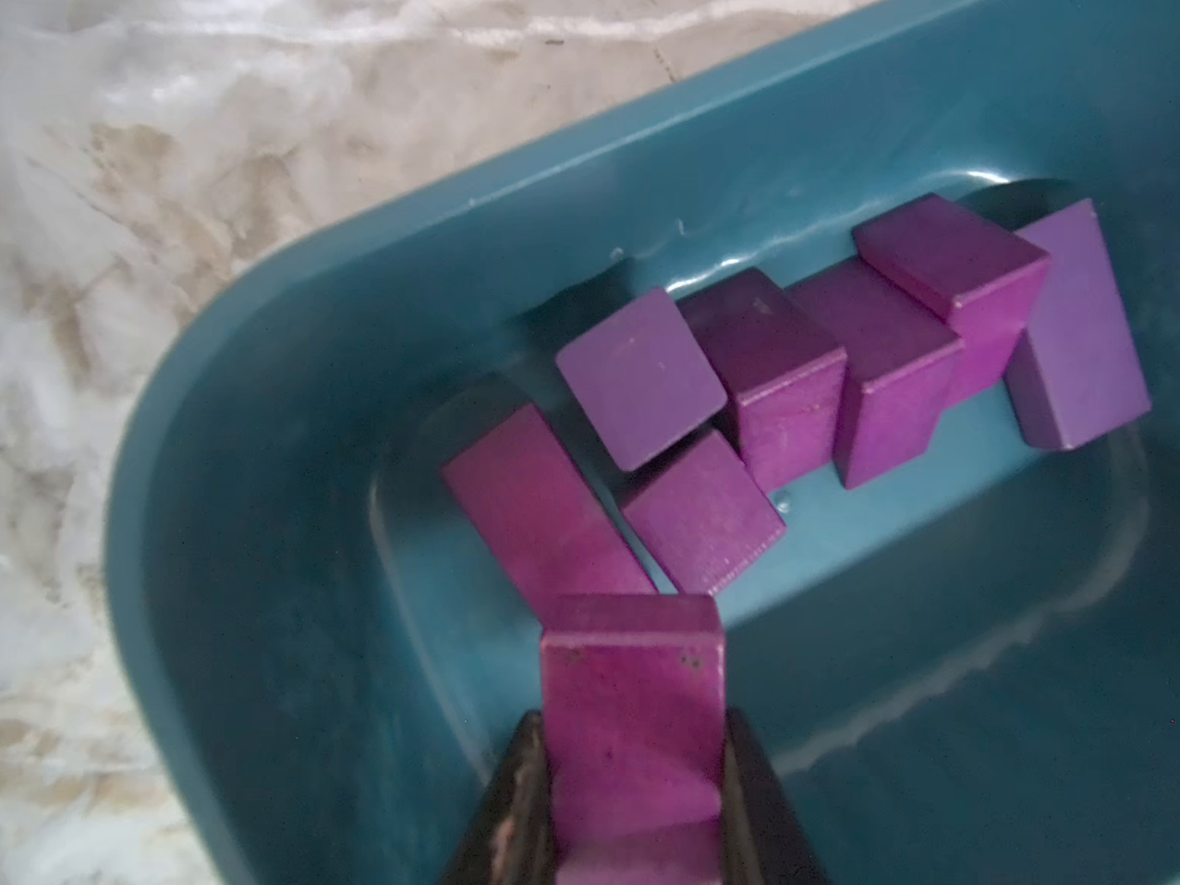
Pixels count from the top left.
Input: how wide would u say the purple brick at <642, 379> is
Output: 2.8 centimetres
